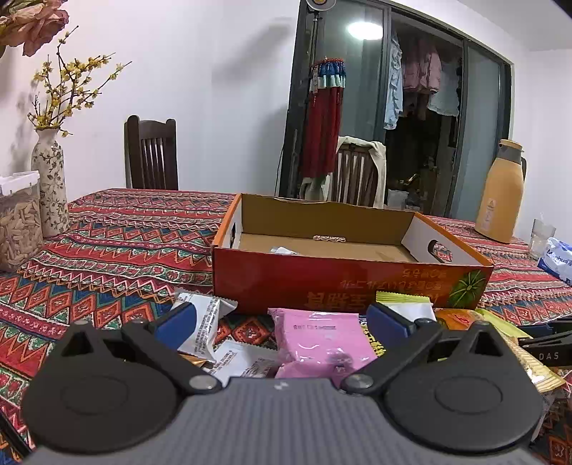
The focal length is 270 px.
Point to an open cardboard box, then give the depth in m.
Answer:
(354, 283), 0.237 m

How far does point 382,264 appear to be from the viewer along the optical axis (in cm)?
23.0

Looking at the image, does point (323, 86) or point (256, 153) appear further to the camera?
point (256, 153)

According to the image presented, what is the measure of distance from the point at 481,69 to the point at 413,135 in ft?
5.334

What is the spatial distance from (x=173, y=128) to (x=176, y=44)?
0.428 metres

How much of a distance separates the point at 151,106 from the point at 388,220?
951 millimetres

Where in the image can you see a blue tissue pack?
[558, 261]

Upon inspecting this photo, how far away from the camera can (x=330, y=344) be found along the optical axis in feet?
0.527

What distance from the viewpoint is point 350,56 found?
5.713 ft

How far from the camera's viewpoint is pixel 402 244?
465 millimetres

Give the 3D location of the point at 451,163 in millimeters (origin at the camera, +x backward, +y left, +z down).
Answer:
(-2992, -2283, -1016)

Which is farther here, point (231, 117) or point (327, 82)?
point (231, 117)

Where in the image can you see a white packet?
(200, 322)

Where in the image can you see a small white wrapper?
(282, 250)

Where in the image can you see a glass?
(541, 233)

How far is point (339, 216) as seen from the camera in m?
0.444

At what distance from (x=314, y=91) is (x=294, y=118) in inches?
11.00

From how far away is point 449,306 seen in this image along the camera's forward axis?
0.262m

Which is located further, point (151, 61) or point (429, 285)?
point (151, 61)

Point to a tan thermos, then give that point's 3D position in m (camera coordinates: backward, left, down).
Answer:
(500, 192), at (-0.575, -0.631, -0.132)

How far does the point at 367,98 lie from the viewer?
1.871 metres

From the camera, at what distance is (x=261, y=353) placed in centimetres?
19.8

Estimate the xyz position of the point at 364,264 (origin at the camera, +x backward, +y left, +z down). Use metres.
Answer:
(-0.228, -0.073, 0.023)
